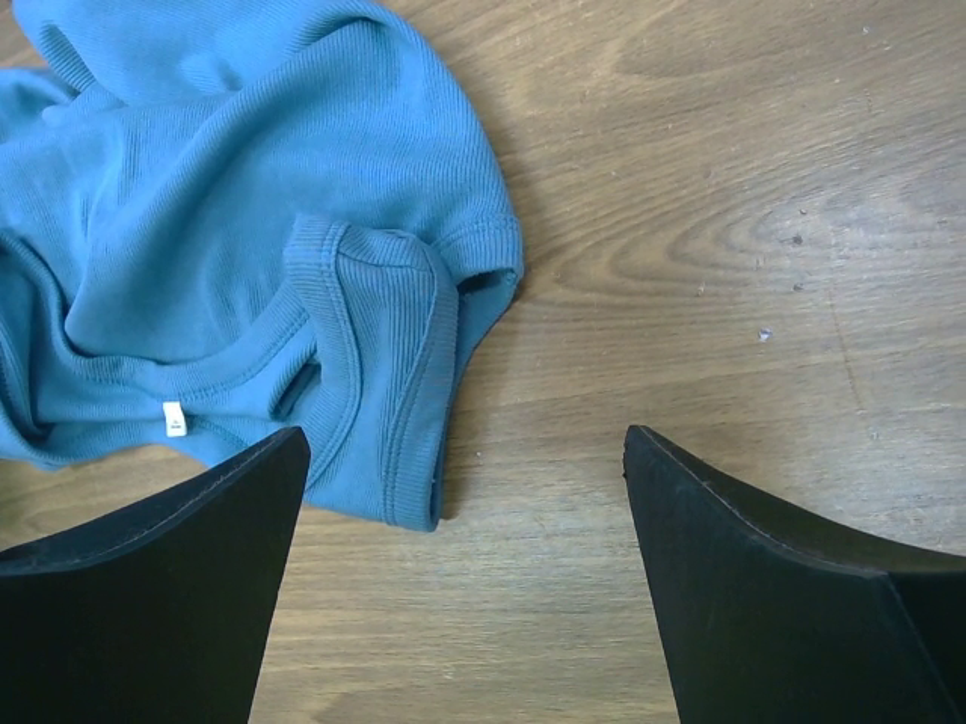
the small white tag offset from gripper (L/R) ... Left: 5.5 inches.
end effector tip to the bright blue garment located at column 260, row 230 distance ... 6.1 inches.
the small white tag approach depth from the fingertips ... 3.0 inches.
